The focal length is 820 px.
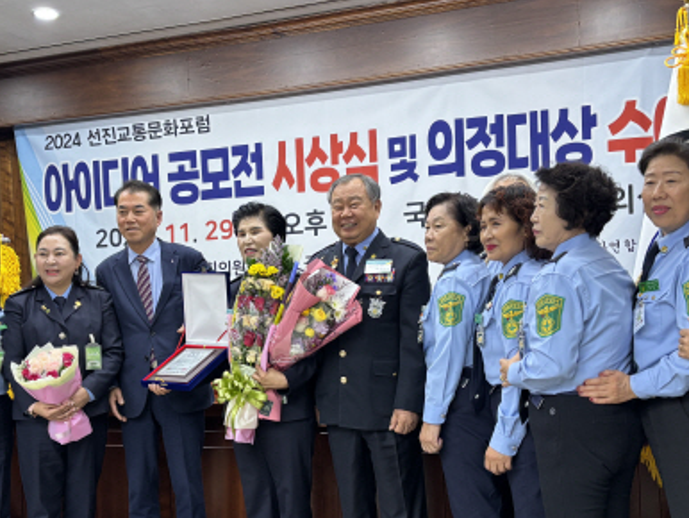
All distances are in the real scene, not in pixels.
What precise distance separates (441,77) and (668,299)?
9.49 ft

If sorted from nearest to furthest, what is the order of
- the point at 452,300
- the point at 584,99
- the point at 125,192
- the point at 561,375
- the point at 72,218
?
the point at 561,375
the point at 452,300
the point at 125,192
the point at 584,99
the point at 72,218

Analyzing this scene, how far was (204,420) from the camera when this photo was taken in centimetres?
334

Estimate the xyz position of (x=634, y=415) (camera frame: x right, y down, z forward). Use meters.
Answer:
(0.74, 0.41, 2.17)

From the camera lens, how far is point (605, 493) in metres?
2.12

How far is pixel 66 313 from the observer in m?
3.04

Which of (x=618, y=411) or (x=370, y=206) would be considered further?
(x=370, y=206)

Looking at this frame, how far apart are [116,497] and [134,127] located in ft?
8.67

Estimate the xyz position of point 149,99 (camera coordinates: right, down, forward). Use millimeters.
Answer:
(-1255, -1022, 5240)

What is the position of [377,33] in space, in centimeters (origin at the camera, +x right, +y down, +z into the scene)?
(18, -129, 487)

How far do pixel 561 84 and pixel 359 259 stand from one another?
7.42 ft

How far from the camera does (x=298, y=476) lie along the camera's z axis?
2.82 m

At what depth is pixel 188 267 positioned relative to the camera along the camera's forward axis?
323 centimetres

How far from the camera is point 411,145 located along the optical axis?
4.83 metres

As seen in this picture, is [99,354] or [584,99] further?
[584,99]

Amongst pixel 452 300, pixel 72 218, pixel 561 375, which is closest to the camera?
pixel 561 375

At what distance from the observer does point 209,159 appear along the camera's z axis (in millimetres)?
5187

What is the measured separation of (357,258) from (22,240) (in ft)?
12.0

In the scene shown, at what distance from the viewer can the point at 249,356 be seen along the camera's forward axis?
2.76 metres

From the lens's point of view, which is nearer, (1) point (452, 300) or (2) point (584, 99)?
(1) point (452, 300)

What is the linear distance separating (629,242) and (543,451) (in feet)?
8.31

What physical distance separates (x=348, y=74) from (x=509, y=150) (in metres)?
1.03

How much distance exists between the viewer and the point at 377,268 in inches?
110
